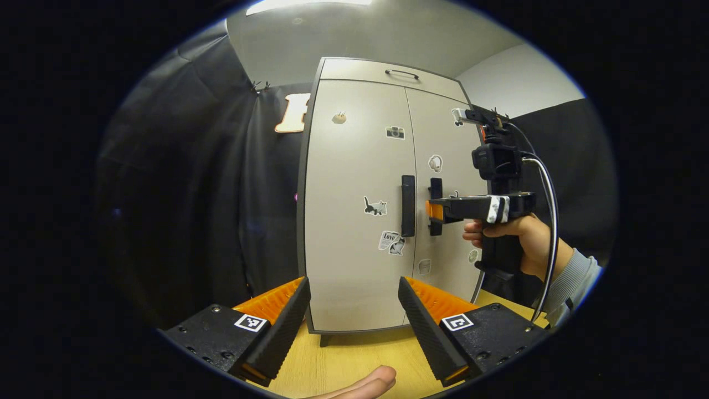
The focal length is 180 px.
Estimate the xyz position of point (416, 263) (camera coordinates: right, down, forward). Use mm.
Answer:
(149, 164, 376)

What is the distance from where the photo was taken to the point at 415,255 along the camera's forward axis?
0.376 m

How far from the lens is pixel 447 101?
1.311 ft

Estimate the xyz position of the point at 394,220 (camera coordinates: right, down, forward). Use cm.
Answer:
(8.7, 4.6, 37.1)

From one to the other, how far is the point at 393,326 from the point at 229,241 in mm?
727

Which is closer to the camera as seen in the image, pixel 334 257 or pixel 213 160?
pixel 334 257

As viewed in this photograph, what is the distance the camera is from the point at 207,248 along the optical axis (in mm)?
472

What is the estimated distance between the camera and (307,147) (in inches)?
13.92

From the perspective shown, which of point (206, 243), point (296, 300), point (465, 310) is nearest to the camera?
point (465, 310)

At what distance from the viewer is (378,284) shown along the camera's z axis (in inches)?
14.43

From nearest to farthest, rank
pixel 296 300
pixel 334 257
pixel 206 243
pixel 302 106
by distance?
pixel 296 300
pixel 334 257
pixel 206 243
pixel 302 106

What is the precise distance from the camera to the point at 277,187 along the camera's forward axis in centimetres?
73.9

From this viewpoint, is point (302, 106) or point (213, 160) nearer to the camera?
point (213, 160)

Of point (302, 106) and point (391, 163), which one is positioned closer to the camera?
point (391, 163)

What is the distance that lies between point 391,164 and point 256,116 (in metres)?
0.815

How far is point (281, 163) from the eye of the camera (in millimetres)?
740

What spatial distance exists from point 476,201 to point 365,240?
0.239 meters

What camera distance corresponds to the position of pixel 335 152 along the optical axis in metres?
0.362

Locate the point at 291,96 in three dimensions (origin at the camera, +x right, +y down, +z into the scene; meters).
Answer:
(-0.323, -0.627, 0.728)

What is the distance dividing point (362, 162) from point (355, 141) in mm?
58

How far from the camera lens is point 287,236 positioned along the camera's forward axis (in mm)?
740

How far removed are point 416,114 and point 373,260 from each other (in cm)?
42.1

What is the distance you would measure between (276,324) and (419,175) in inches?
15.45
